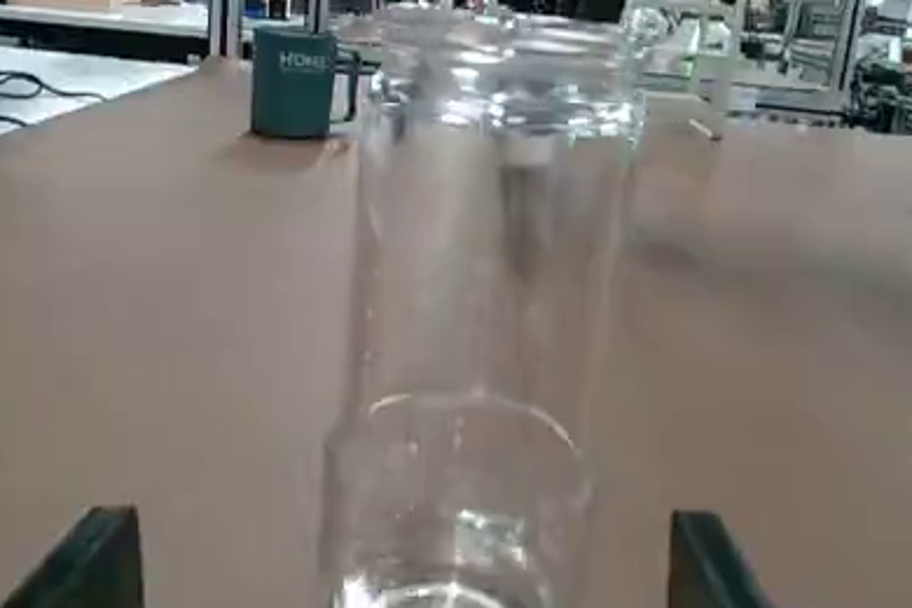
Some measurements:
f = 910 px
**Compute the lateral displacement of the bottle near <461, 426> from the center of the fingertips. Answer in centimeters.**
Right by 0.8 cm.

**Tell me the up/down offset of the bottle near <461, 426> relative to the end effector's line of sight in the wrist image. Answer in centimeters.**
Up by 1.2 cm.

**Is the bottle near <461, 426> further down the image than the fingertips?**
No.

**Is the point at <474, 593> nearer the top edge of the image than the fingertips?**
No.

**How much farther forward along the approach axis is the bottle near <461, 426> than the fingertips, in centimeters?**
About 1.4 cm.

